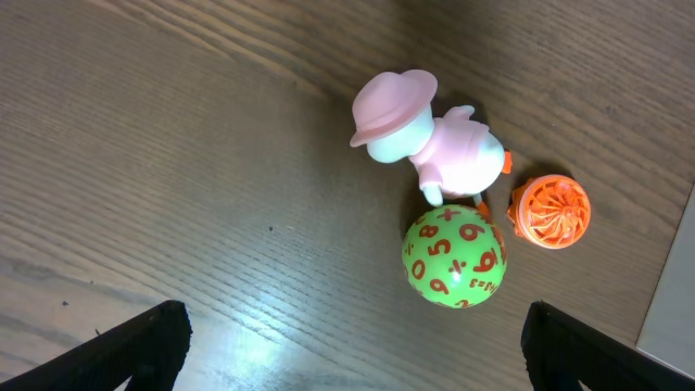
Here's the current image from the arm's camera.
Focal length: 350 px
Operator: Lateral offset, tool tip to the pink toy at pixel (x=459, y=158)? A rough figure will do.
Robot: Right by 7 cm
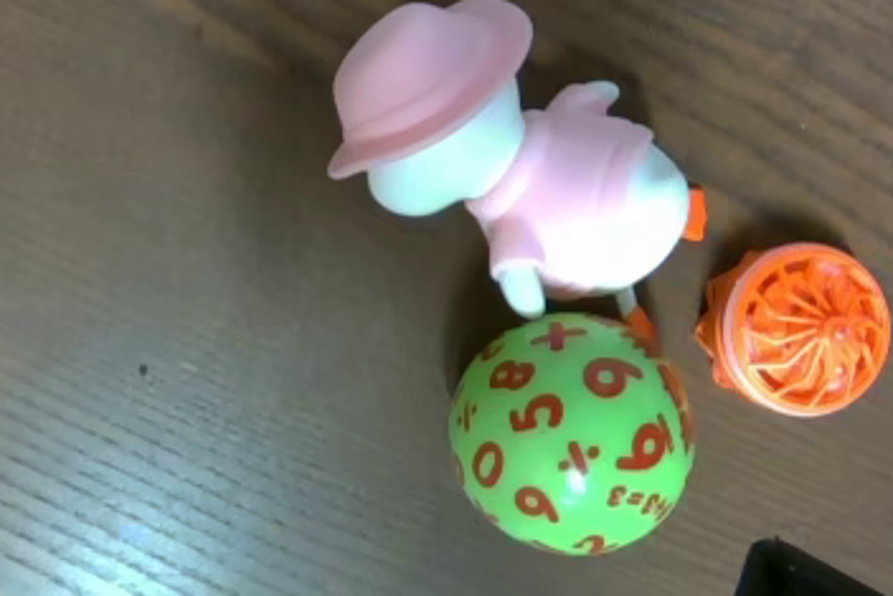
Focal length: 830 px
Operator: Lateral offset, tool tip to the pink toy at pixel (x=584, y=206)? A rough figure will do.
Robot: Right by 7 cm
